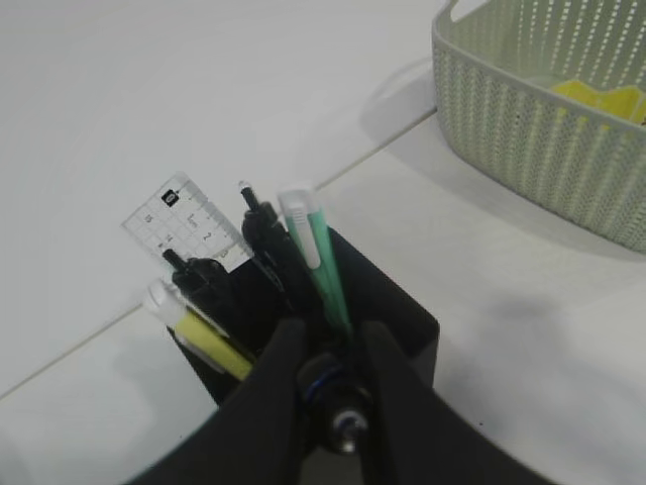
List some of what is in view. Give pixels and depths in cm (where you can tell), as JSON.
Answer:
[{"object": "dark pen", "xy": [342, 410], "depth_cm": 8.9}, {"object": "green pen", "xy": [314, 252], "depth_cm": 19.9}, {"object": "holder", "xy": [409, 323], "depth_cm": 17.5}, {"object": "clear ruler", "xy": [187, 217]}]

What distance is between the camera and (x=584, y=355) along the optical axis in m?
0.26

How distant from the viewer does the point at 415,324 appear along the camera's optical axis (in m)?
0.17

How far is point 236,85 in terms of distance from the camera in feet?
1.49

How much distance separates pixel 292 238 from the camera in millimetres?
197

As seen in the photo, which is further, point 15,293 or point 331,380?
point 15,293

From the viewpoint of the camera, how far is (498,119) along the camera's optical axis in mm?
296

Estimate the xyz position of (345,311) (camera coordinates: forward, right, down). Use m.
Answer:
(0.215, 0.010, 0.037)

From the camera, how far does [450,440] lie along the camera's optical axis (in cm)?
7.2

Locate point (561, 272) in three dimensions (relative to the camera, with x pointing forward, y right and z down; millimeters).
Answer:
(296, 141, 27)

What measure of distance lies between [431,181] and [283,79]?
18.2 cm

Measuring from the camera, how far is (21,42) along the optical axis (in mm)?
548

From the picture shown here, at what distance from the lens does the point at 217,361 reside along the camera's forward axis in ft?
0.60

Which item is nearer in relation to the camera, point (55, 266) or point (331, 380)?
point (331, 380)

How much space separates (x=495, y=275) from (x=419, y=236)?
0.05 metres

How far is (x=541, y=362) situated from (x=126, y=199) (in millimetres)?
299

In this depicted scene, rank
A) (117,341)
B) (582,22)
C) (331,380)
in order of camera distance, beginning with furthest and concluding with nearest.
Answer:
1. (582,22)
2. (117,341)
3. (331,380)

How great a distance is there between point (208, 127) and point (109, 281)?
15.7 cm
